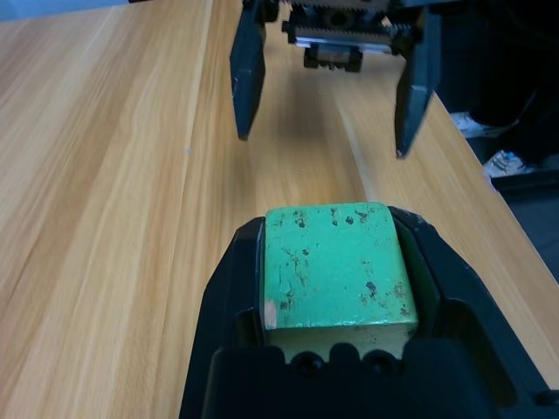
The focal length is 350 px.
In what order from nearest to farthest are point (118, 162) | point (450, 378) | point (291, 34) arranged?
1. point (450, 378)
2. point (291, 34)
3. point (118, 162)

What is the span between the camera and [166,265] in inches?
9.14

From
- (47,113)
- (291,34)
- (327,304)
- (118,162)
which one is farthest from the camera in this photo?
(47,113)

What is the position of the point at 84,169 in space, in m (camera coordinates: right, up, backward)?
(-0.176, 0.037, -0.303)

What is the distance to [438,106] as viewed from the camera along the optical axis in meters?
0.308

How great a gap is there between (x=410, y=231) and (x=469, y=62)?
193.7cm

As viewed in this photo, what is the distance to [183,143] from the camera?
31.2cm

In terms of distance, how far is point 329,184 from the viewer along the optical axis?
0.865ft

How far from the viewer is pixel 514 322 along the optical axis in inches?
7.33

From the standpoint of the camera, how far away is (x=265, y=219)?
0.378 ft

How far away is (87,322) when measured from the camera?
0.211 metres

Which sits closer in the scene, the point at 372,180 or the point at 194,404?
the point at 194,404

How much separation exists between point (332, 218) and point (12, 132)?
0.386m

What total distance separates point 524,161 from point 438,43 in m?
1.248

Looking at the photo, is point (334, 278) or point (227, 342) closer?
point (227, 342)

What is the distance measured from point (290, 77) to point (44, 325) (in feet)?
0.996

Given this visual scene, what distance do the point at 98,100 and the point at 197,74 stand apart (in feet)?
0.366

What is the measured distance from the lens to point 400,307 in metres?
0.087

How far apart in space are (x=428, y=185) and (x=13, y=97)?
0.452 metres

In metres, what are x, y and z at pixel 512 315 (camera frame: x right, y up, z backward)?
(0.127, -0.057, -0.189)

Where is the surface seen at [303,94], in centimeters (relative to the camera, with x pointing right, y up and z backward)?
(2.1, 11.6, -34.0)

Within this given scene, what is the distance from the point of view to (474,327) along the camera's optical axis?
0.073 m

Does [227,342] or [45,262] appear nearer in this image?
[227,342]
